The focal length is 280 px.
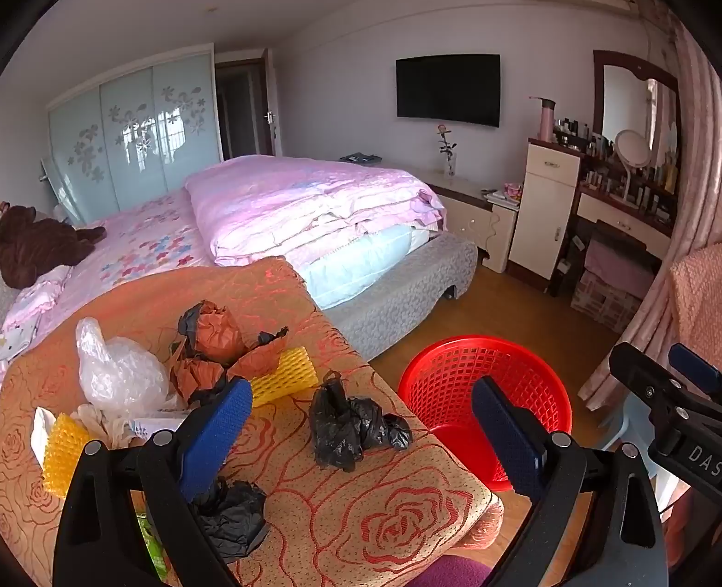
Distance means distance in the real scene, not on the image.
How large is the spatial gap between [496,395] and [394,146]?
8.494 ft

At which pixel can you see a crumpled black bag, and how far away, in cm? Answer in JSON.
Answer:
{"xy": [351, 424], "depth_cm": 16.0}

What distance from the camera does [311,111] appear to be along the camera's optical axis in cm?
295.2

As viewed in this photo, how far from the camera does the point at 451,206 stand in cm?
162.5

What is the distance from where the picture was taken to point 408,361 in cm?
103.1

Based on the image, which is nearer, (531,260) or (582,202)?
(582,202)

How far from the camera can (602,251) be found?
1071mm

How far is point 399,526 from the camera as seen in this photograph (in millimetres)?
138

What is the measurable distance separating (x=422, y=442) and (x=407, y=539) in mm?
78

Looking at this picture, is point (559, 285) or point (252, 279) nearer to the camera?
point (252, 279)

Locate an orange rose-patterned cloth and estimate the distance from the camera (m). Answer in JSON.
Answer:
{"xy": [388, 517], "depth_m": 0.145}

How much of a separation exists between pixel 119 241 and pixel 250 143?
2960 millimetres

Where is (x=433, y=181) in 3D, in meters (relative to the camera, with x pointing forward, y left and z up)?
(1.756, -0.479, 0.745)

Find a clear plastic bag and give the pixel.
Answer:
(115, 369)

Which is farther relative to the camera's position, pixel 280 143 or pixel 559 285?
pixel 280 143

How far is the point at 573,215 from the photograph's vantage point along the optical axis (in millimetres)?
1096

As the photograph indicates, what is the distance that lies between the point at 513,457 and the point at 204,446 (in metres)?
0.09

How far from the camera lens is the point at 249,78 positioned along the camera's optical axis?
114.53 inches

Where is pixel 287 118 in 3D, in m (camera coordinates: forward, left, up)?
(3.417, 1.041, 2.507)

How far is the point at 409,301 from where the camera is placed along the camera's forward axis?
101.6 cm
